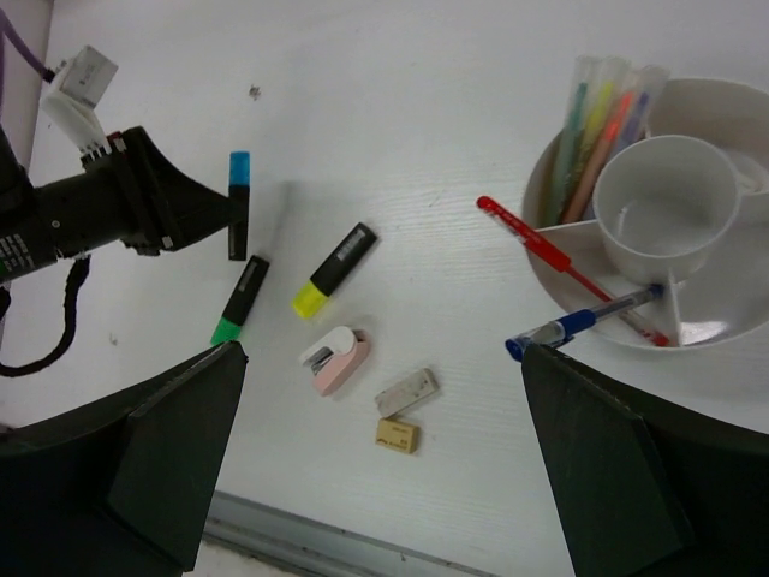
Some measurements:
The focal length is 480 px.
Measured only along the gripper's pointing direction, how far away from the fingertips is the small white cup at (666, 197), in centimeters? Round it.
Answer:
It's 16 centimeters.
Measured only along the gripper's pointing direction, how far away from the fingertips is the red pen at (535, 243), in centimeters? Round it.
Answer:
It's 11 centimeters.
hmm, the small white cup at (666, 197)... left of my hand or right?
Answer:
Right, no doubt.
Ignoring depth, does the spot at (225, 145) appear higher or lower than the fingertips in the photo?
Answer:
The spot at (225, 145) is higher in the photo.
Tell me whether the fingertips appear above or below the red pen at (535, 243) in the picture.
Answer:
In the picture, the fingertips are below the red pen at (535, 243).
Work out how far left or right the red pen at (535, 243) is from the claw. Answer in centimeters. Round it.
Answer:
Just about 9 centimeters right.
